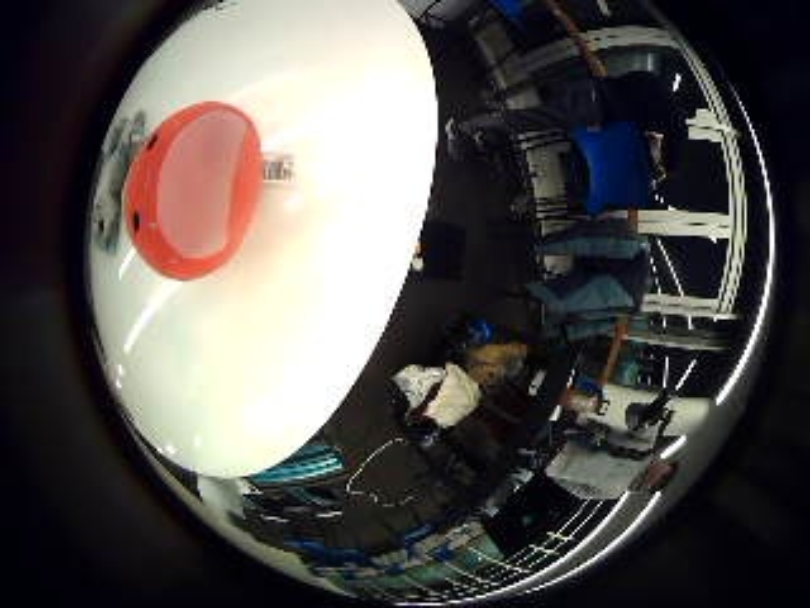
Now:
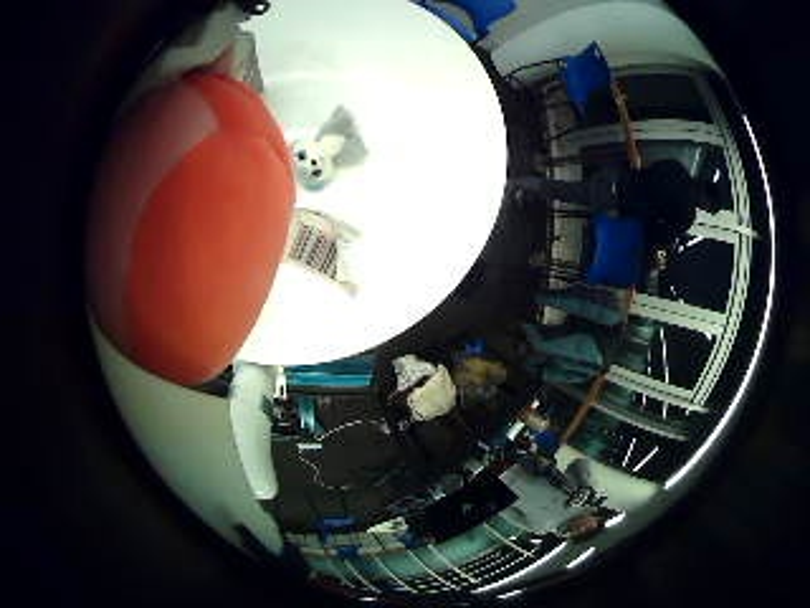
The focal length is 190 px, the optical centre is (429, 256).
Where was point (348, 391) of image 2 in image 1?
[320, 478]
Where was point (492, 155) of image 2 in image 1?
[393, 44]
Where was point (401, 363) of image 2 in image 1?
[403, 379]
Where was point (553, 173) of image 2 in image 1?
[507, 106]
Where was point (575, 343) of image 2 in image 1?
[597, 290]
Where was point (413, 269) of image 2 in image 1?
[269, 321]
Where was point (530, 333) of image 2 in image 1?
[540, 293]
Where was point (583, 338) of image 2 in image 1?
[604, 281]
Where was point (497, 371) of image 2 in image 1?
[515, 351]
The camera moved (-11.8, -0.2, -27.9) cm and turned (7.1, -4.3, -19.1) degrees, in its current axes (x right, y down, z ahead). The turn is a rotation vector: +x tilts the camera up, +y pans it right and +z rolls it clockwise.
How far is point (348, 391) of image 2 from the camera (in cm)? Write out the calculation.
Same point in image 1: (320, 478)
Lens distortion: too large to triangulate
Estimated depth ≈ 43.4 cm
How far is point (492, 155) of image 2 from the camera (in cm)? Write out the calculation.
Same point in image 1: (393, 44)
Lens distortion: too large to triangulate
Estimated depth ≈ 49.7 cm
